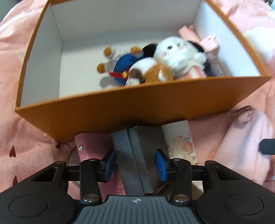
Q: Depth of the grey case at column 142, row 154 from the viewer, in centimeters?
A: 14.1 cm.
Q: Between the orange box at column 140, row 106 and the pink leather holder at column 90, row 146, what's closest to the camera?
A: The orange box.
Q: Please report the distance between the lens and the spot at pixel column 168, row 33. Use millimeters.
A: 309 mm.
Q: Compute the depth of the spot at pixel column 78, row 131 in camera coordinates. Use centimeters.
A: 17.1 cm.
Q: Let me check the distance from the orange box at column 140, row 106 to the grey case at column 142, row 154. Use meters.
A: 0.045 m.
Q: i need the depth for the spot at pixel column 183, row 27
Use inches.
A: 10.9 in.
